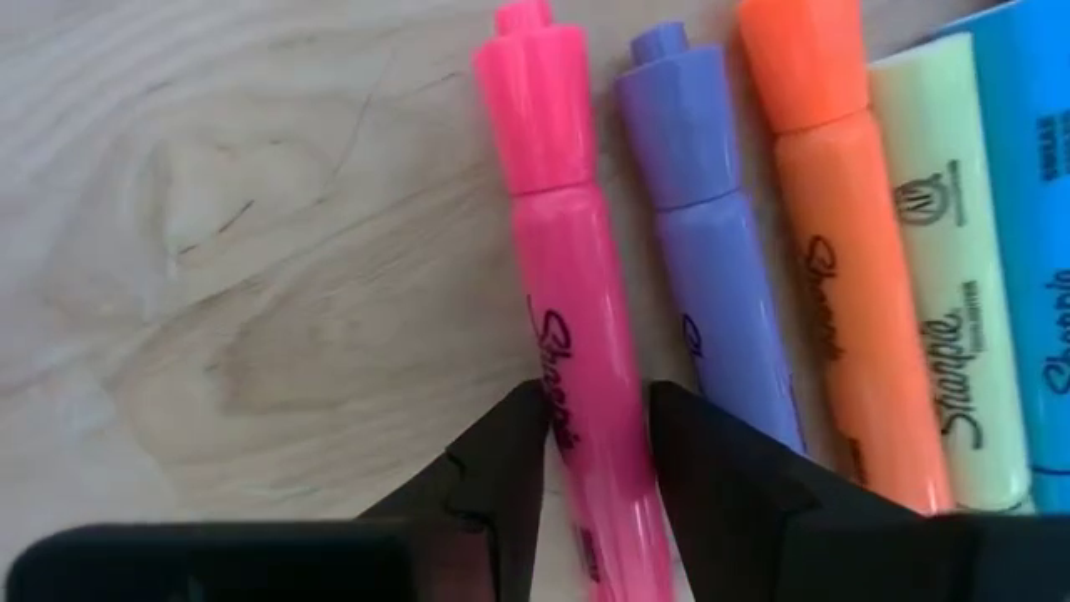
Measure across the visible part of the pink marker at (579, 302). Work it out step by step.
Physical size ≈ 1.6 cm
Opposite edges: (529, 311), (623, 296)
Size in the image = √((623 − 529)² + (311 − 296)²) = 95 px
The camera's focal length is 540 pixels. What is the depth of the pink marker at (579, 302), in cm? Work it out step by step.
Distance = focal length × physical size / size in the image = 540 × 1.6 / 95 = 9.1 cm
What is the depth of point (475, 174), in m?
0.10
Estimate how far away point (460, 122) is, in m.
0.10
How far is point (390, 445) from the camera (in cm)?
10.8
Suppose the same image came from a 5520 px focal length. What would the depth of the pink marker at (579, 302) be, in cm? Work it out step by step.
Distance = focal length × physical size / size in the image = 5520 × 1.6 / 95 = 93.0 cm
